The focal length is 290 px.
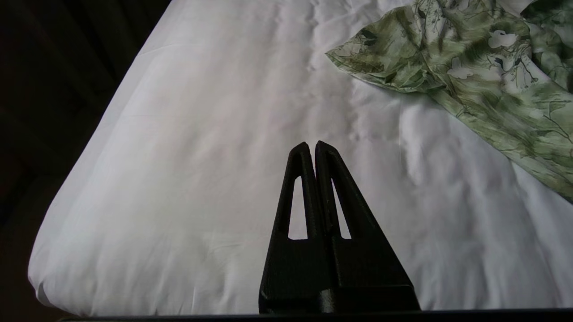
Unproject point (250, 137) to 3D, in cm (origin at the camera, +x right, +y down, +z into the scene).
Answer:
(-4.5, -3.6, 36.0)

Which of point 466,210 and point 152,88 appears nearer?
point 466,210

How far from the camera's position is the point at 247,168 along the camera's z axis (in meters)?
0.34

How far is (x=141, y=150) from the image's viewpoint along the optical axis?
35.2 cm

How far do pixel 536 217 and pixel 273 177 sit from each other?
0.28m

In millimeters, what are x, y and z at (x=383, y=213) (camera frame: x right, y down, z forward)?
(104, 51, 312)

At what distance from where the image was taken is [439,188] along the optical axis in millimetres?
327

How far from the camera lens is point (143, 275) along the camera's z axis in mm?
276

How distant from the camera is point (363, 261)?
2.96 inches

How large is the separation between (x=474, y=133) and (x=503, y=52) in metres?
0.20

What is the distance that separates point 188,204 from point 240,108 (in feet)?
0.48

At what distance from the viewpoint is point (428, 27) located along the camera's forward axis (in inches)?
19.57

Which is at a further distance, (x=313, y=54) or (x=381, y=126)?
(x=313, y=54)

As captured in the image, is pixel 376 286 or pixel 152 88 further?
pixel 152 88

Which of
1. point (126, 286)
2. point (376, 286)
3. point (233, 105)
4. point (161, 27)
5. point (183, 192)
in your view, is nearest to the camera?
point (376, 286)

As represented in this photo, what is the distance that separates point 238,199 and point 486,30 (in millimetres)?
505

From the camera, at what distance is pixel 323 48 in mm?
465

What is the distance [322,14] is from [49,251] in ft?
1.72

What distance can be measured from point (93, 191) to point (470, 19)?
0.64m

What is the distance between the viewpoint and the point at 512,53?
45.0cm

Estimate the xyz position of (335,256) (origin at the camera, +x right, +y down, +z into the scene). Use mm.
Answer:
(13, 24, 78)

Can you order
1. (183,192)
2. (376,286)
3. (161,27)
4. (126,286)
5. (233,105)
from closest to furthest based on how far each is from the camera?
(376,286), (126,286), (183,192), (233,105), (161,27)

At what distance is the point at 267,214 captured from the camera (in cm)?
30.9
